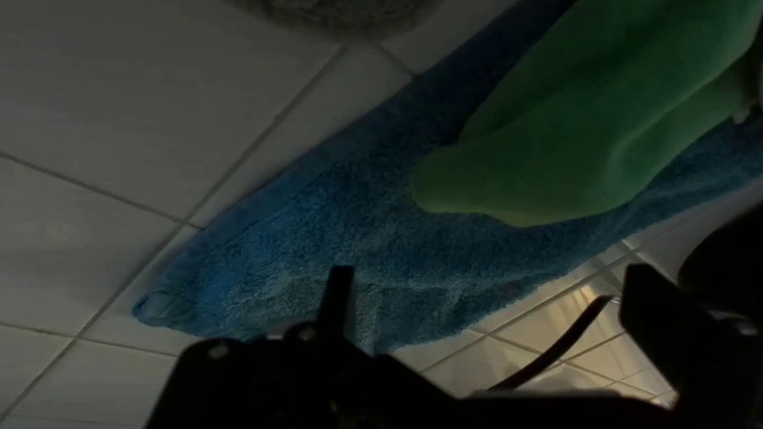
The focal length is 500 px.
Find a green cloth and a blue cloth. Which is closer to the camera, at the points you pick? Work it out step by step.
Green cloth: pixel (628, 81), depth ≈ 14.5 cm
Blue cloth: pixel (446, 266), depth ≈ 23.8 cm
Compare the depths: 14.5 < 23.8
Answer: green cloth
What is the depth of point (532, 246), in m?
0.242
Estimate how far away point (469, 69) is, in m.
0.173
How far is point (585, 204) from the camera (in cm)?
15.2
